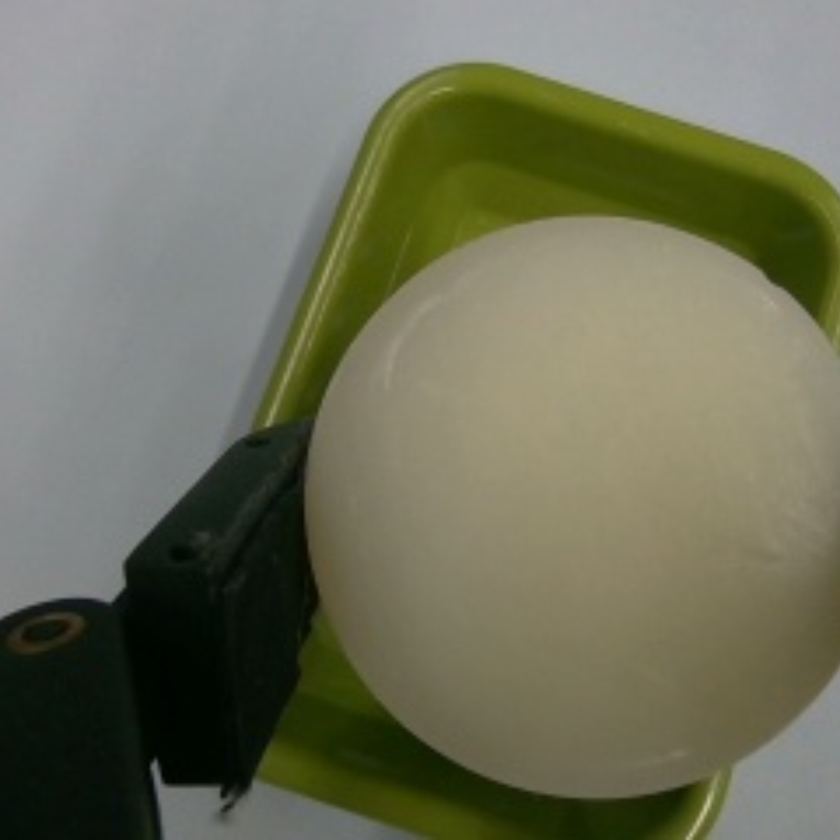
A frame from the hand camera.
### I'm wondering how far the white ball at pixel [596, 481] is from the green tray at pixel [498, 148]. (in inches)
3.8 in.

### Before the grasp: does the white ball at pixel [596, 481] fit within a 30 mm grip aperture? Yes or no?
No.

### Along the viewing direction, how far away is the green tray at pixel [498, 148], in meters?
0.150 m.

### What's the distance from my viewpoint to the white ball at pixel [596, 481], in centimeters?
7.6 cm.

